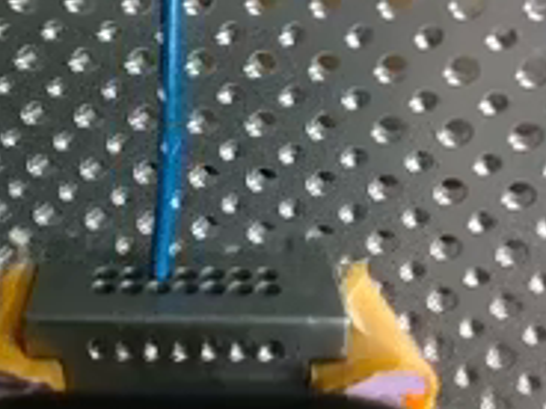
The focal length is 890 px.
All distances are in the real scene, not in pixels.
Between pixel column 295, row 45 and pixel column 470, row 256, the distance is 9.0 centimetres.
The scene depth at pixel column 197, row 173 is 30.8 centimetres.
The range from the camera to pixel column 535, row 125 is 28.3 centimetres.
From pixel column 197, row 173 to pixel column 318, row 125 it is 4.6 centimetres.
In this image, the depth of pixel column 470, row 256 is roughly 30.2 centimetres.
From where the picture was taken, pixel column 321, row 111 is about 28.8 centimetres away.
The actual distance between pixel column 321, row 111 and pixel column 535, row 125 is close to 6.4 centimetres.
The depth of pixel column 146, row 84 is 29.4 centimetres.
